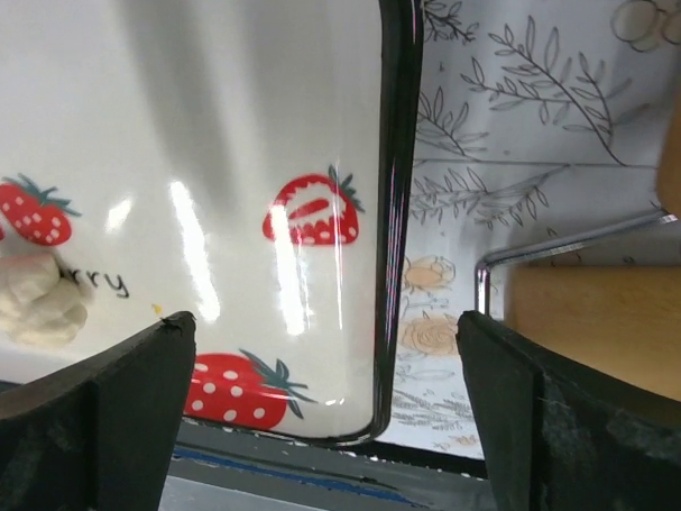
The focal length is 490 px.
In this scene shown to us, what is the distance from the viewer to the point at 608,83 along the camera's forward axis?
0.395 ft

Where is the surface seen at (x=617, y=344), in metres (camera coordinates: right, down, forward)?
(0.077, 0.025, 0.135)

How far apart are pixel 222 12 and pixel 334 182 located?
0.187 feet

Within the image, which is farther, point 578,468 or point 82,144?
point 82,144

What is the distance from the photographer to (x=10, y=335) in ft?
0.68

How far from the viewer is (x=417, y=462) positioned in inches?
11.99

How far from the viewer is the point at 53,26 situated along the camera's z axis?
133 mm

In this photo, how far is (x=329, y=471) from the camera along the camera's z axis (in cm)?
34.5

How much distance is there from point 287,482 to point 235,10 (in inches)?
13.38

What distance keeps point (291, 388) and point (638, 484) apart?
0.680 feet

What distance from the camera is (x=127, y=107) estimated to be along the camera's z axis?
0.15 m

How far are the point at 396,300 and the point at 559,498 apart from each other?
0.10 meters

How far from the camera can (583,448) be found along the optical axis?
78mm

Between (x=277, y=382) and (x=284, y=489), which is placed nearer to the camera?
(x=277, y=382)

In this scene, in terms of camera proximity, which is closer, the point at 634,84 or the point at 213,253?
the point at 634,84

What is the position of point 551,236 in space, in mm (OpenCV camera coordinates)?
(67, -6, 157)

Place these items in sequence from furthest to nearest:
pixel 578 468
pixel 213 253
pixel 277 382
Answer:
pixel 277 382 → pixel 213 253 → pixel 578 468

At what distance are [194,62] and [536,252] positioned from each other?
0.396 ft

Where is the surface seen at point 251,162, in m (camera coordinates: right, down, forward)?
(-0.028, -0.030, 0.154)

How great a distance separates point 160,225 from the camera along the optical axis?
18.4 cm

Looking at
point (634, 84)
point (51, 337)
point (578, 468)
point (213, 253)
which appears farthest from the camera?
point (51, 337)

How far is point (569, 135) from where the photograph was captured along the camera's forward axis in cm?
13.2

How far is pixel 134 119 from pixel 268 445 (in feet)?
0.82
